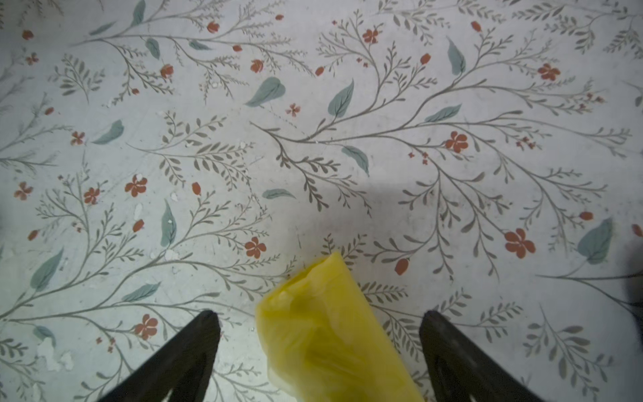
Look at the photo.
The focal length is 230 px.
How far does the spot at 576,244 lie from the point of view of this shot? 0.151 meters
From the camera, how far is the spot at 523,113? 0.169 meters
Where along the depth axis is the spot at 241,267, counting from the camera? 0.158 meters
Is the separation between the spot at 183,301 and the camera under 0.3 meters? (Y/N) Y
